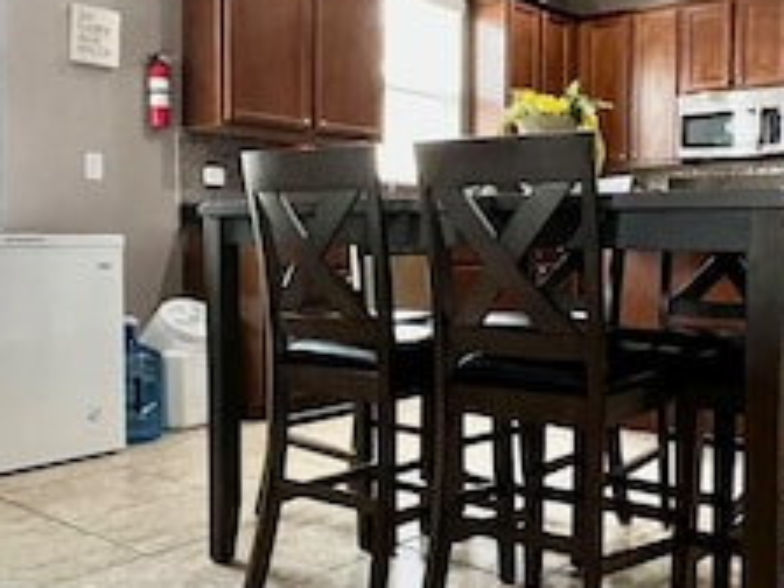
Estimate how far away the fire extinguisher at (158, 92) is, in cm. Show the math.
Edge pixels: (158, 52), (158, 132)
Actual size: about 35.7 cm
Apparent size = 132 - 52 = 80 px
Focal length: about 900 px
Depth = focal length * actual size / apparent size = 900 * 35.7 / 80 = 401.6 cm
